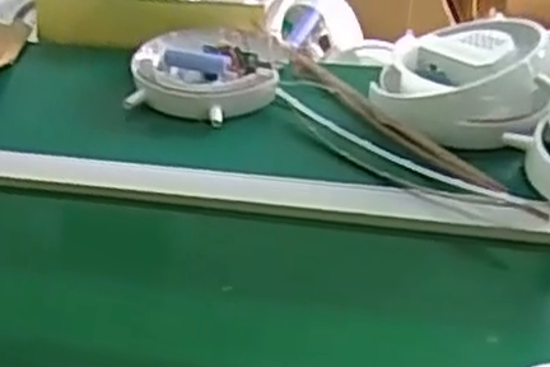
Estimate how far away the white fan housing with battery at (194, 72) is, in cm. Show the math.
Edges: (131, 59), (277, 88)
Physical size ≈ 14.8 cm
Size in the image = √((277 - 131)² + (88 - 59)²) = 149 px
Focal length ≈ 850 px
Depth = focal length × physical size / size in the image = 850 × 14.8 / 149 = 84.4 cm
